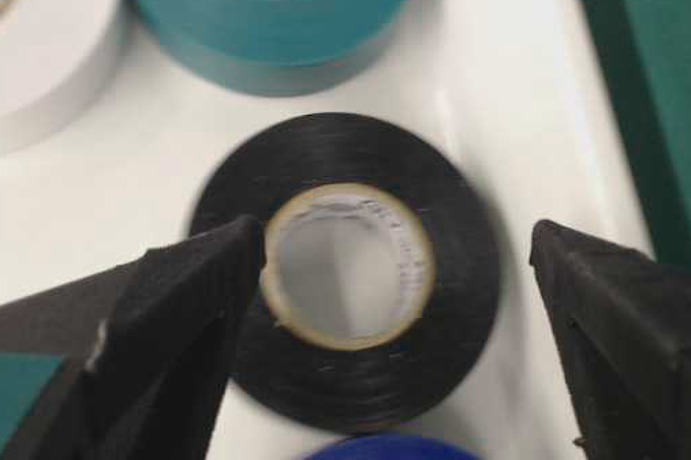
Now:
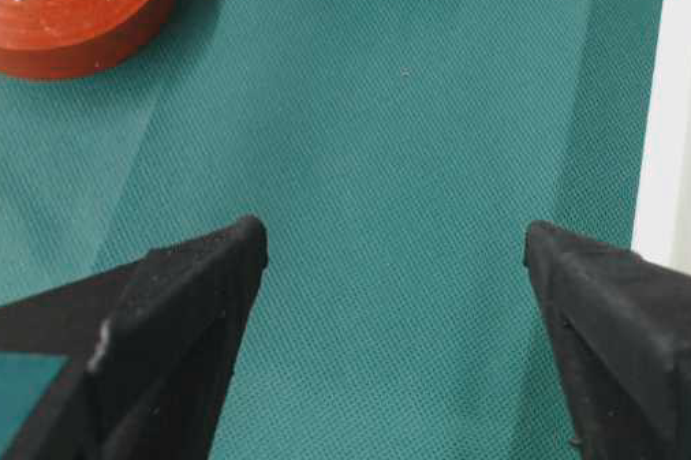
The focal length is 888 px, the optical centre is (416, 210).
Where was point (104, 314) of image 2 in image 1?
on the gripper
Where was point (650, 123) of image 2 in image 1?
out of view
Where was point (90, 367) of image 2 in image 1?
on the gripper
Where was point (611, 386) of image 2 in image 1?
on the gripper
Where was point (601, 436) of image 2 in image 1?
on the gripper
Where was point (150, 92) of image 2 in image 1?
out of view
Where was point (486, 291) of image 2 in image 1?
out of view
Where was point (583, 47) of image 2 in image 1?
out of view
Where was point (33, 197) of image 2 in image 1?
out of view
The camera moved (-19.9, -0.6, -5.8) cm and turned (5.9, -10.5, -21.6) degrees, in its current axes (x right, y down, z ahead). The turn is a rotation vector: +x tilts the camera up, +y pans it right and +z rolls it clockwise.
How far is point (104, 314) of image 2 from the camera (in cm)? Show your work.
Same point in image 1: it moves with the camera, so can't triangulate
Depth by eye ≈ 10.1 cm
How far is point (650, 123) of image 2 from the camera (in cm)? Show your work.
Same point in image 1: out of view, so can't triangulate
Depth by eye ≈ 22.7 cm
